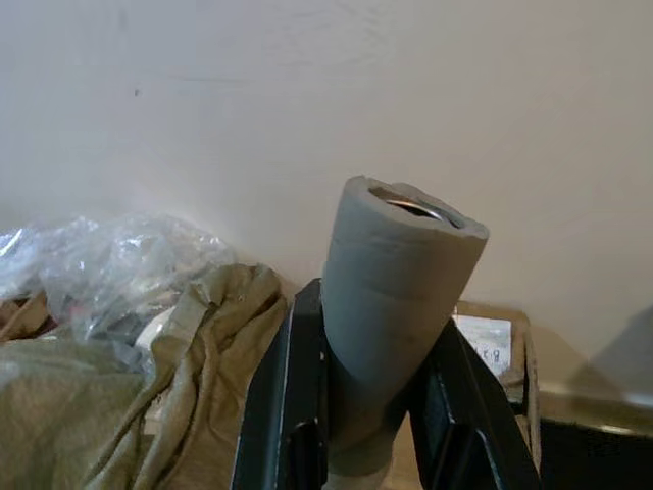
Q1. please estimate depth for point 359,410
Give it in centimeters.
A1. 7.5 cm

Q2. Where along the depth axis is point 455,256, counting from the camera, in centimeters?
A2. 6.1 cm

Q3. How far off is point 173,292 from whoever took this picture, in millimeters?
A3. 621 mm

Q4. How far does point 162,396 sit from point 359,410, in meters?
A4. 0.560 m

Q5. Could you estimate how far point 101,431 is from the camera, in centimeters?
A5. 53.7 cm

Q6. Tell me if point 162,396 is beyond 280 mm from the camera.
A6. yes

